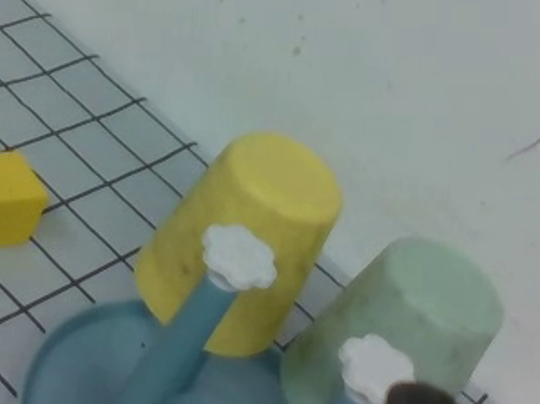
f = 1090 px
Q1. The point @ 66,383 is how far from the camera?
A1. 47.0 cm.

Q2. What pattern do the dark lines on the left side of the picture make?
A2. A grid of squares

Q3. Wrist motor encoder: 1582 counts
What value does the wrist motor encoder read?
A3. 1582 counts

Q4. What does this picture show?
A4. A yellow cup and a pale green cup sit upside down beside a blue object, with dark crossing lines and part of a yellow object to the left.

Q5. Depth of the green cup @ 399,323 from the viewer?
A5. 41.4 cm.

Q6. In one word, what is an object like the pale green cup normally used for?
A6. Drinking

